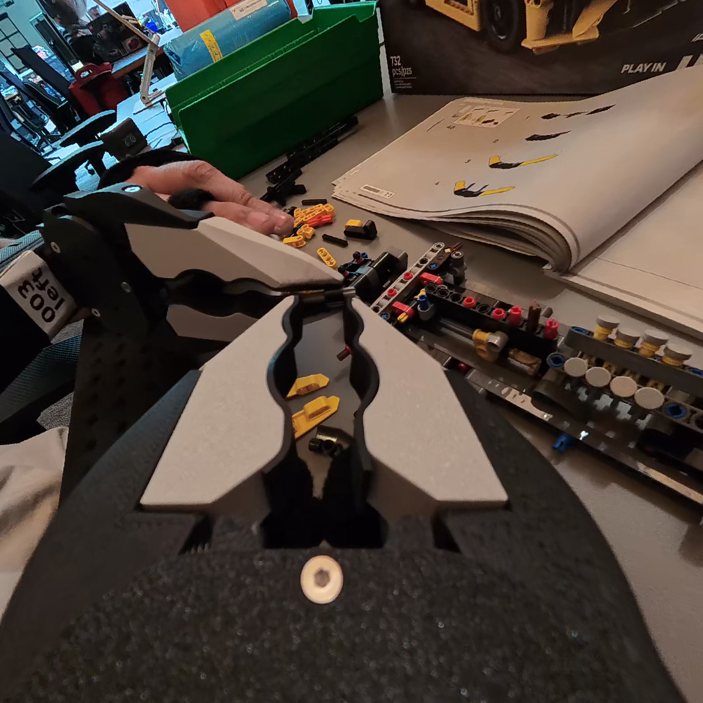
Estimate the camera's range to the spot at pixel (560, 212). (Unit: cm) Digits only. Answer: 20.4
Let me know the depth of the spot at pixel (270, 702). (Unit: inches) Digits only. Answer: 1.6
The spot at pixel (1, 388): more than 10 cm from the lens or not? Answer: Yes
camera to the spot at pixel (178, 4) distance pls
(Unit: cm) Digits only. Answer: 109.1
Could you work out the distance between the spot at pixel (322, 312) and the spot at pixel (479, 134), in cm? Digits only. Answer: 31.6
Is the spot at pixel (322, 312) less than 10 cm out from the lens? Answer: No
